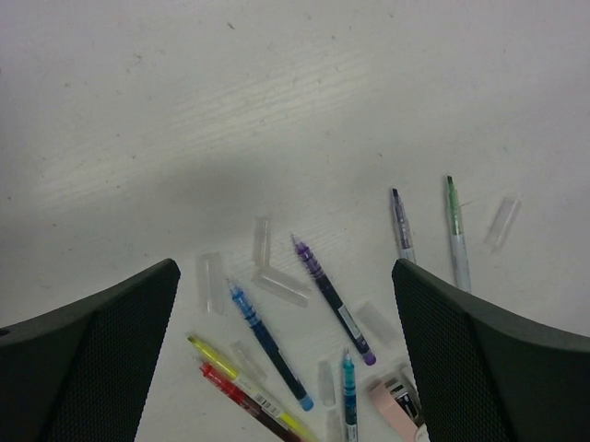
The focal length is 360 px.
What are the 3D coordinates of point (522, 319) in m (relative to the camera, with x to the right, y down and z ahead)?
(0.053, 0.023, 0.085)

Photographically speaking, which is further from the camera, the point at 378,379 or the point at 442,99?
the point at 378,379

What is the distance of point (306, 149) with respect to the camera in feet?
0.80

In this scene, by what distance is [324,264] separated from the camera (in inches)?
10.34

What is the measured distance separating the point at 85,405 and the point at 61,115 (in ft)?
0.62

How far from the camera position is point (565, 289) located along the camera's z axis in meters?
0.32

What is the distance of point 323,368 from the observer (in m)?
0.28

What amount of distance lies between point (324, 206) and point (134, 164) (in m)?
0.13

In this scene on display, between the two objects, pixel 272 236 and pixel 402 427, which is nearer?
pixel 272 236

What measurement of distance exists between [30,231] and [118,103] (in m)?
0.10

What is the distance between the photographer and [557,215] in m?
0.30

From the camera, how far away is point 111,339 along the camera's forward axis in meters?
0.10

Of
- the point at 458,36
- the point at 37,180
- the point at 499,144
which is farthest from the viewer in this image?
the point at 499,144

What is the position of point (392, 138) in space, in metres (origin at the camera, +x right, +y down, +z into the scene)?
(0.065, -0.061, 0.256)

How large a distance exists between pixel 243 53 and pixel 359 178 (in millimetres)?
112

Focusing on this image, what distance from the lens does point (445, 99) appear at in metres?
0.26

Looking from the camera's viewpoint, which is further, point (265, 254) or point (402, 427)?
point (402, 427)

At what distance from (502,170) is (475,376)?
0.24m

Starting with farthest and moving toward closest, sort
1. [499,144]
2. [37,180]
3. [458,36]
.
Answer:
[499,144]
[458,36]
[37,180]

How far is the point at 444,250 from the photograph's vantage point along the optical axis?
0.925 ft

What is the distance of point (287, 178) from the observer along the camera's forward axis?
245 mm

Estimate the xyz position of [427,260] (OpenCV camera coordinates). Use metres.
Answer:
(0.099, 0.028, 0.280)

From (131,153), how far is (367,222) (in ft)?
0.54
